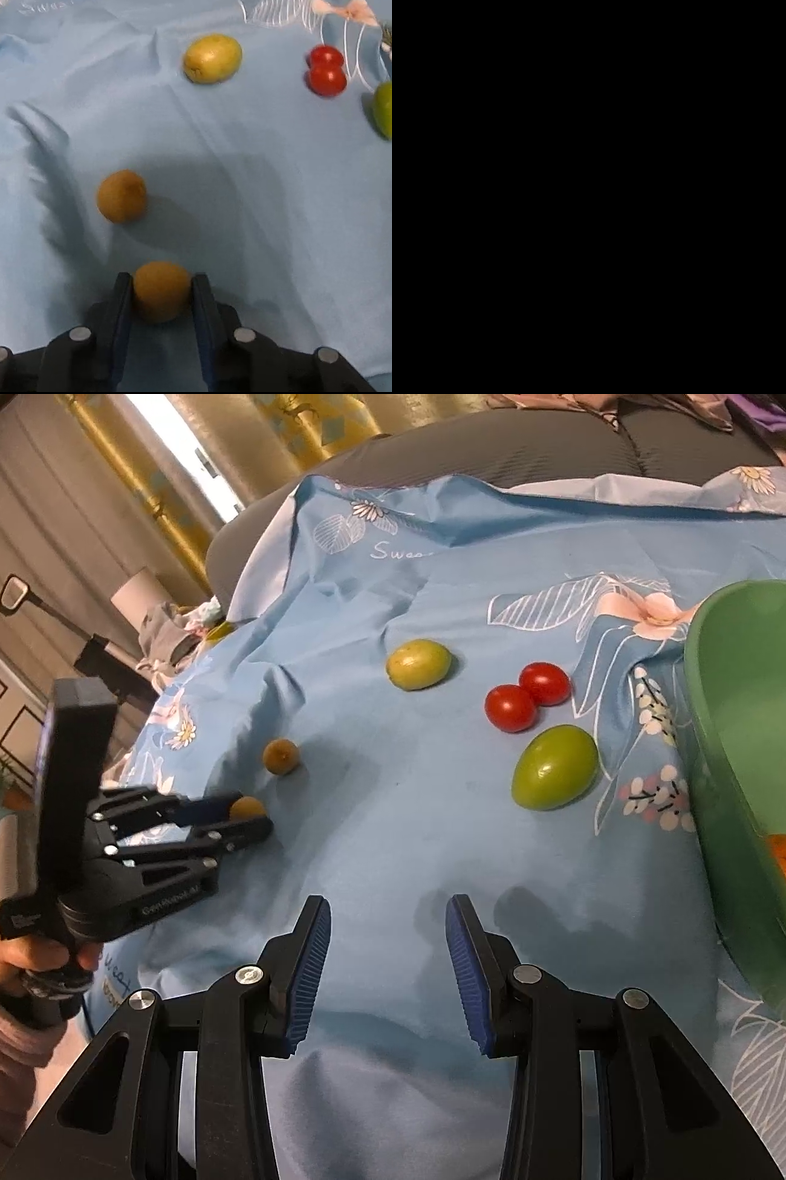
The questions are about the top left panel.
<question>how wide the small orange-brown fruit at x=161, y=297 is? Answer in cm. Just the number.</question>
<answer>2</answer>
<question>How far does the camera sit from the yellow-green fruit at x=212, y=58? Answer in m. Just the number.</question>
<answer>0.16</answer>
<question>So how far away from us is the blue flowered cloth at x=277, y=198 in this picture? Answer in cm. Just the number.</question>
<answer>14</answer>
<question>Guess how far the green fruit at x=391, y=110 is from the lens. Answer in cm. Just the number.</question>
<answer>13</answer>
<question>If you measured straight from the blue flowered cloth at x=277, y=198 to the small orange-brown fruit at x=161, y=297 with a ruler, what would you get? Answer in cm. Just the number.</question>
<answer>8</answer>
